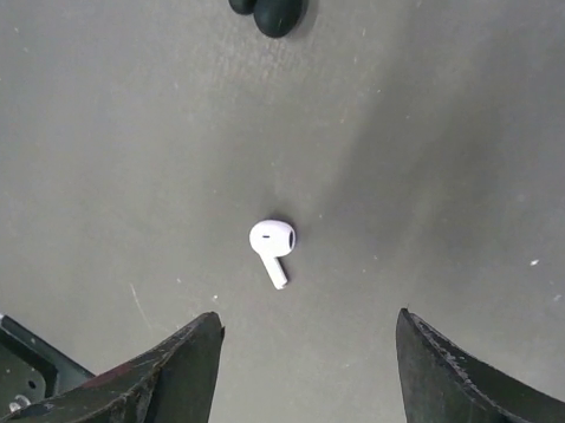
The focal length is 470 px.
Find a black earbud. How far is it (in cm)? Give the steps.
Pixel: (277, 6)
Edges: (231, 4), (302, 4)
Apparent span = 302 - 231 = 71 px
Physical span ≈ 2.5 cm
Depth = focal length · physical span / apparent span = 470 · 2.5 / 71 = 16.5 cm
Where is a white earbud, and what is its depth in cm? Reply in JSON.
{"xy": [271, 236], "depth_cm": 19.2}
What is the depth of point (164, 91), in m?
0.195
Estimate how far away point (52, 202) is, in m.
0.243
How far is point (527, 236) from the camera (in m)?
0.164
